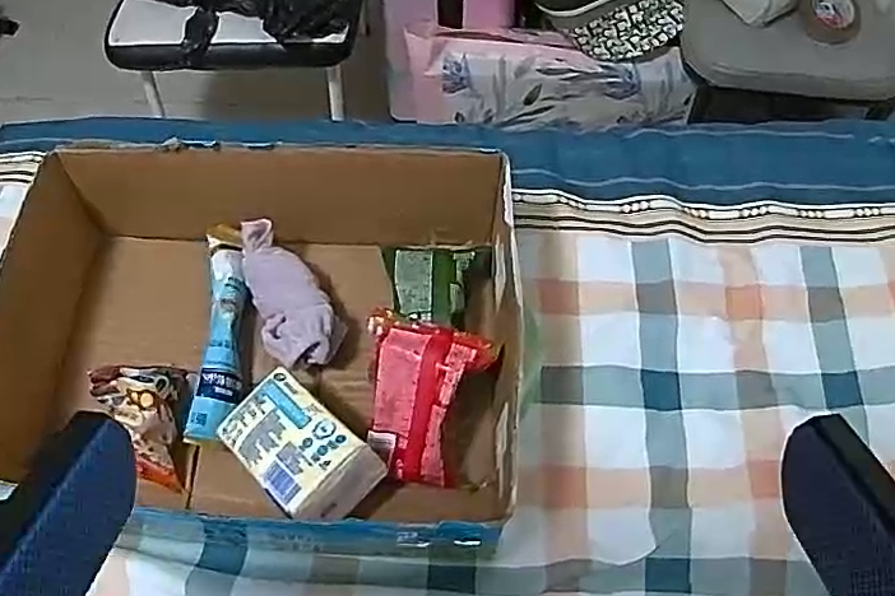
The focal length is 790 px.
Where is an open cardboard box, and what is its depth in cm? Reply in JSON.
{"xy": [3, 310], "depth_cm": 45.5}
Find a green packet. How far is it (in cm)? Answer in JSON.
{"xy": [431, 278], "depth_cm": 52.9}
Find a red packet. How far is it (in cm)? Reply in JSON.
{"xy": [425, 392], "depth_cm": 46.3}
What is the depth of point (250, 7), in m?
1.221
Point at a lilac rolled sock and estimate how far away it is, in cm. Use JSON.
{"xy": [296, 303], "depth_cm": 52.8}
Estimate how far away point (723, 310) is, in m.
0.564
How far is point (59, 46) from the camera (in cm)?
184.9
